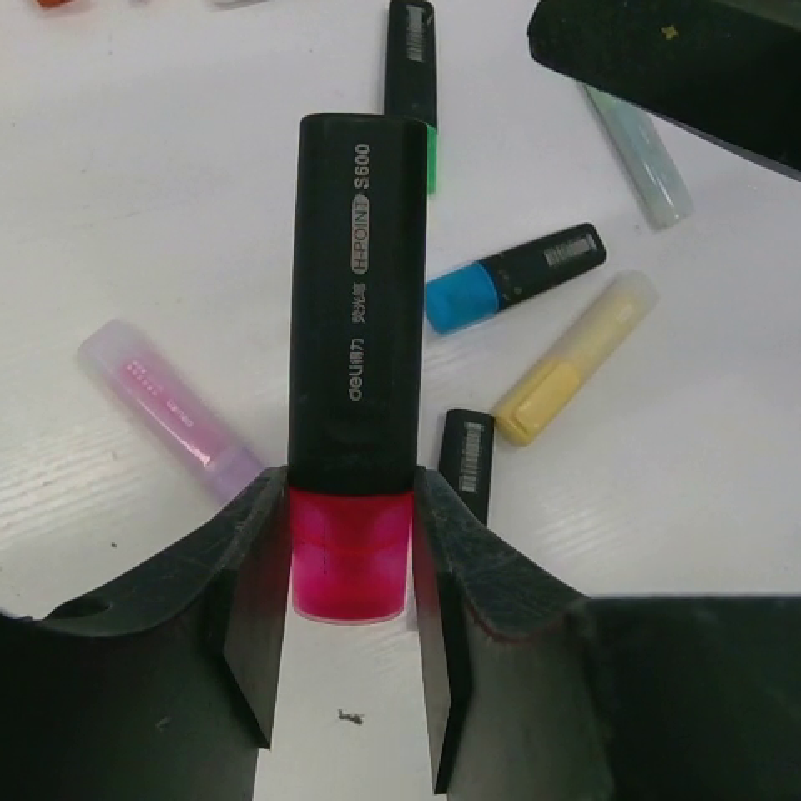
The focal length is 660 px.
camera range to the pastel yellow pen at 604,324: 33.3 centimeters
estimated width of the pastel yellow pen at 604,324: 2.3 centimeters
